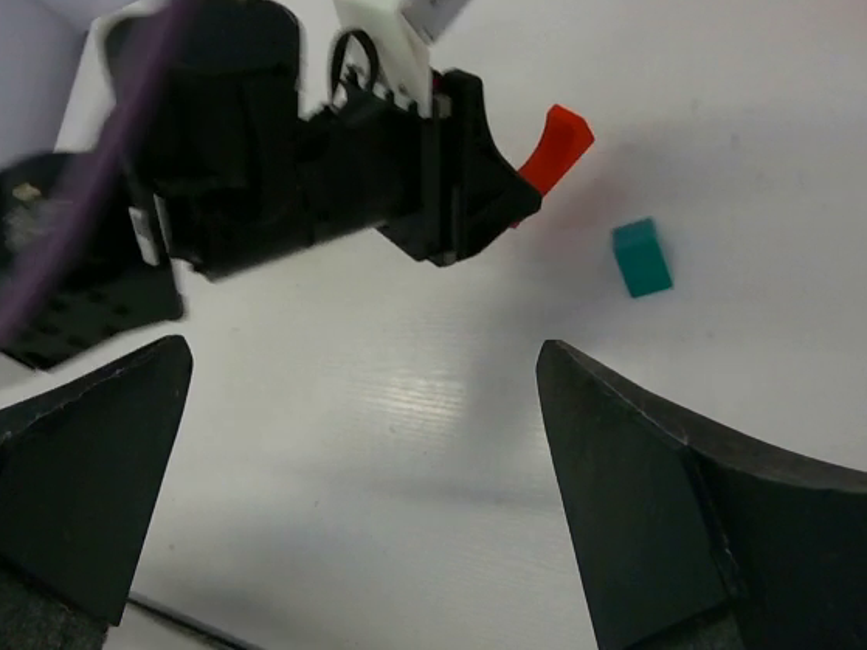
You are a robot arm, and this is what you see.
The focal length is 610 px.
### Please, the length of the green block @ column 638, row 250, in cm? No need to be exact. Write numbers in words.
four centimetres

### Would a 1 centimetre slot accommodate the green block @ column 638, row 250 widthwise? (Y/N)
N

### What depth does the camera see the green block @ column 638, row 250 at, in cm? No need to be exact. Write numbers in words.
thirty-six centimetres

